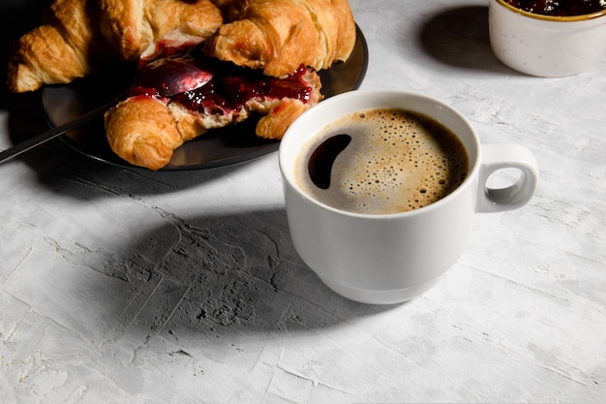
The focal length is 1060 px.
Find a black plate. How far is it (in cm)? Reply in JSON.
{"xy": [196, 148], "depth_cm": 56.1}
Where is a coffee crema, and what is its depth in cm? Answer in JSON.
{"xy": [381, 163], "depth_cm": 47.3}
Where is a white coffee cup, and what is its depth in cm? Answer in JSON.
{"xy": [395, 235], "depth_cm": 43.8}
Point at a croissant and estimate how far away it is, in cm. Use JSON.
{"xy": [207, 110], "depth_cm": 56.5}
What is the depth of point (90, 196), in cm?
56.5
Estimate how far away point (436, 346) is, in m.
0.478
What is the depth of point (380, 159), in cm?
47.5
